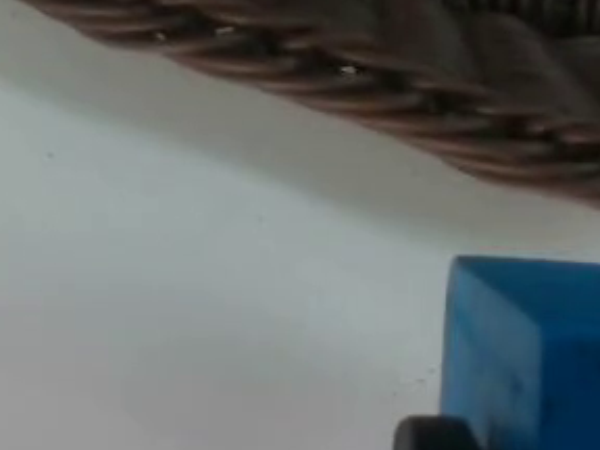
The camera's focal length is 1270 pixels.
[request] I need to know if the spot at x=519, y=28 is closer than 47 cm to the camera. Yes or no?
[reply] yes
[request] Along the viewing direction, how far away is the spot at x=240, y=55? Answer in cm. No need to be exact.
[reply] 23 cm
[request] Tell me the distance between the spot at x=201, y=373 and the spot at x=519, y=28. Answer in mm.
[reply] 103 mm
